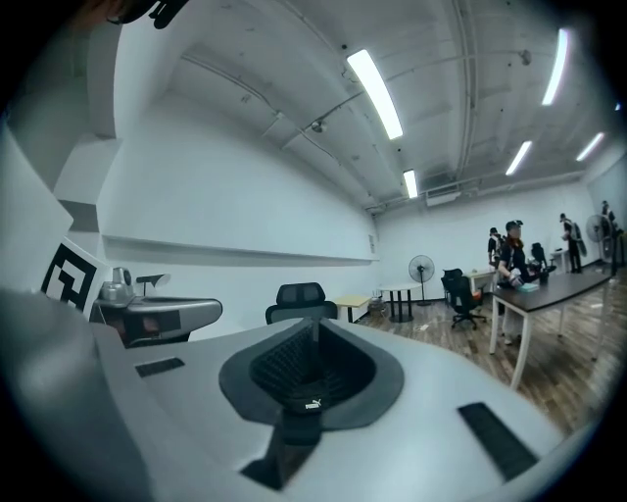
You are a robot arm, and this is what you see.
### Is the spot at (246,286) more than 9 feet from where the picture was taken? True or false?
False

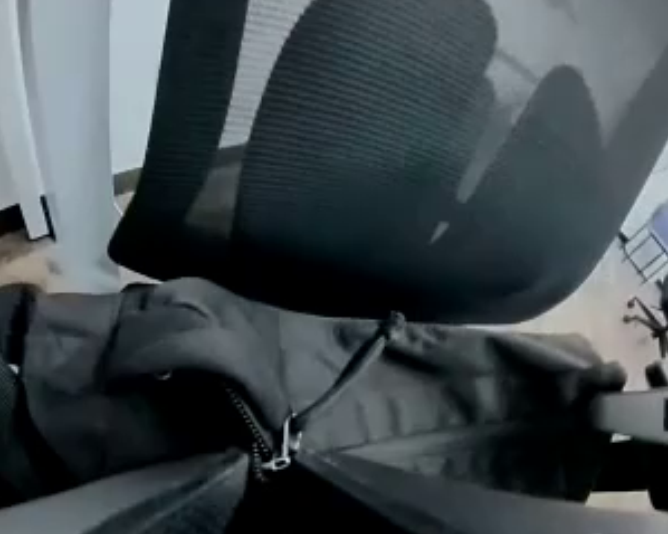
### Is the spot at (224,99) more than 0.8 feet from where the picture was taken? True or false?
False

